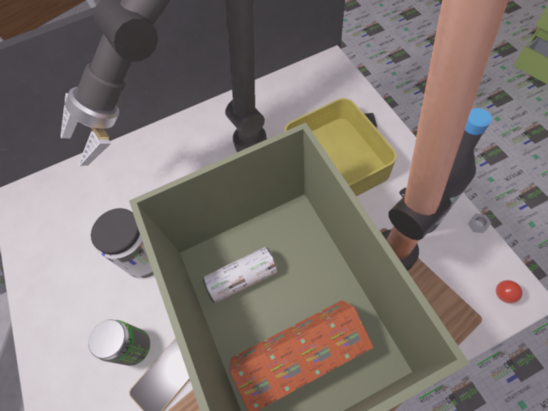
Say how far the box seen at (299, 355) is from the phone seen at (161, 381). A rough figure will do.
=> About 251 mm.
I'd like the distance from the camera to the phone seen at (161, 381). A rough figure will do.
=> About 653 mm.
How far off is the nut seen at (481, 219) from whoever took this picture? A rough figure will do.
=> About 739 mm.
